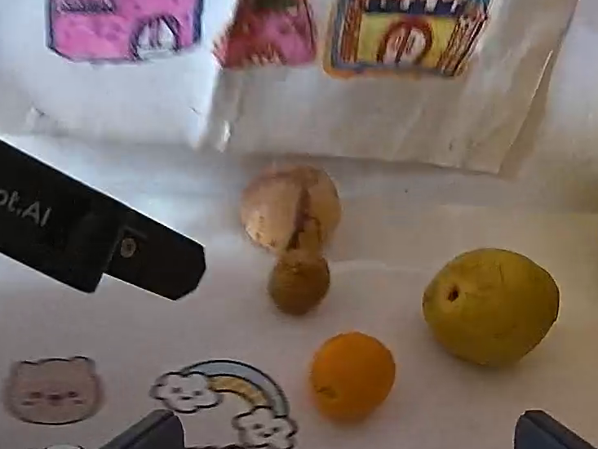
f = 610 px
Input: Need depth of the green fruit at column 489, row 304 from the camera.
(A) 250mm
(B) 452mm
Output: (A)
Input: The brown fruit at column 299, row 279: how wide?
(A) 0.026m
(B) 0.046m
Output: (A)
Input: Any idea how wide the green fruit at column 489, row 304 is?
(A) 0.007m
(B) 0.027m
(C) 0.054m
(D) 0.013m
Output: (C)
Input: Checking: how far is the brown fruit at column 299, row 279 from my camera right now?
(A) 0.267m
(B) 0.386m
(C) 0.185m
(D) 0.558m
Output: (A)
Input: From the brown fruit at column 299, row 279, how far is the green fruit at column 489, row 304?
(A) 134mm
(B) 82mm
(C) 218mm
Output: (B)
